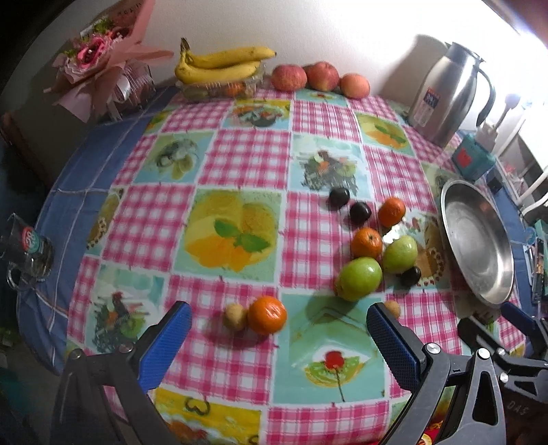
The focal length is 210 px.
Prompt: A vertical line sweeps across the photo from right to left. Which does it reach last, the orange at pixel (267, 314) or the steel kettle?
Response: the orange

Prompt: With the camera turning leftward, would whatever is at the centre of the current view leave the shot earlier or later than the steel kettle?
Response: later

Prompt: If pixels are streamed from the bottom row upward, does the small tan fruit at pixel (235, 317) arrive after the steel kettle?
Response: no

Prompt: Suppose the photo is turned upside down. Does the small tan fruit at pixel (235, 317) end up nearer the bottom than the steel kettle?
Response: no

